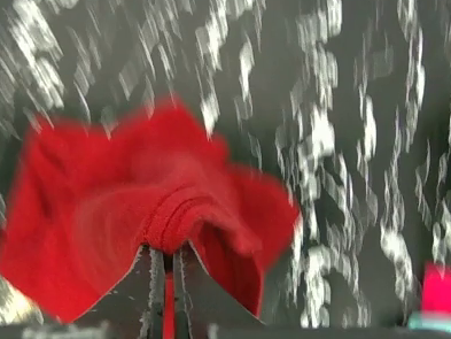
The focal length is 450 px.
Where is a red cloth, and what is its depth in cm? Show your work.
Location: (84, 231)
Edges: (7, 217), (293, 204)
Size in the image = sqrt((293 - 7)^2 + (217 - 204)^2) = 286 px
Physical size ≈ 29.4 cm
Depth = focal length * physical size / size in the image = 450 * 29.4 / 286 = 46.3 cm
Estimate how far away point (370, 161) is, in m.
0.484
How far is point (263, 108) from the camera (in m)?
0.497
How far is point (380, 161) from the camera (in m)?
0.484
